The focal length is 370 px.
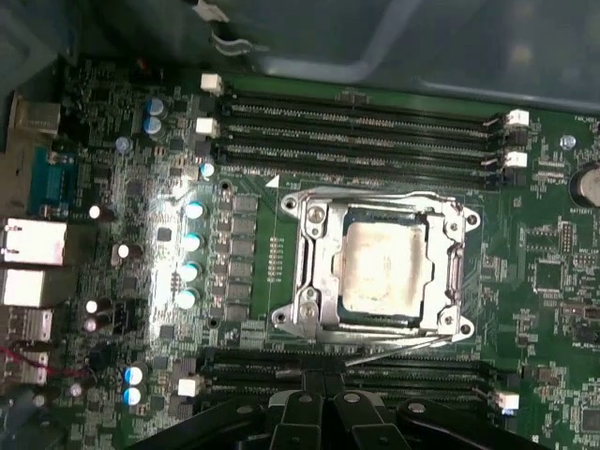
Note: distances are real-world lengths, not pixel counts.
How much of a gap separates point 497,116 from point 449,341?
0.383 feet

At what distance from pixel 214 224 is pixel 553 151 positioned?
18.6cm

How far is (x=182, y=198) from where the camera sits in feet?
0.596

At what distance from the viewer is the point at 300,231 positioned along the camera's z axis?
18.2 cm

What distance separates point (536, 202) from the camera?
19.8 centimetres

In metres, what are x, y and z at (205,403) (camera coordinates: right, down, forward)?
(-0.043, 0.080, 0.170)

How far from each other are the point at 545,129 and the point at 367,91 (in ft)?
0.330

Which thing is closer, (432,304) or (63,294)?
(63,294)

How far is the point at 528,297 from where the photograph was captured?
0.642 feet

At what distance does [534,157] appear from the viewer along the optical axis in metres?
0.199

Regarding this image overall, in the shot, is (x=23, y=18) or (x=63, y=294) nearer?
(x=23, y=18)

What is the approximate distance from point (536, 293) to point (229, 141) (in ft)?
0.587

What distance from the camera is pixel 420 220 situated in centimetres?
18.7

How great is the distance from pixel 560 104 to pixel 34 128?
9.99 inches

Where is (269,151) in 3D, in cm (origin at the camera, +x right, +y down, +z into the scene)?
(-1.4, -3.9, 18.5)

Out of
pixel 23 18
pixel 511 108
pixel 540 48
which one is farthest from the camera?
pixel 511 108

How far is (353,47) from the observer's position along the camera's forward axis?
0.164 m

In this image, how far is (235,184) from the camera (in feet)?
0.604

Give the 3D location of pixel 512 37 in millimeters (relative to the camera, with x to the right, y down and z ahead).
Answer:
(83, -75, 143)

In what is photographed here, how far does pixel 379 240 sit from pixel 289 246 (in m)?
0.044

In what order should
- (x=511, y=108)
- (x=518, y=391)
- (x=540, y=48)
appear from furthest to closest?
(x=511, y=108), (x=518, y=391), (x=540, y=48)

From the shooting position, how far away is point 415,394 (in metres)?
0.184
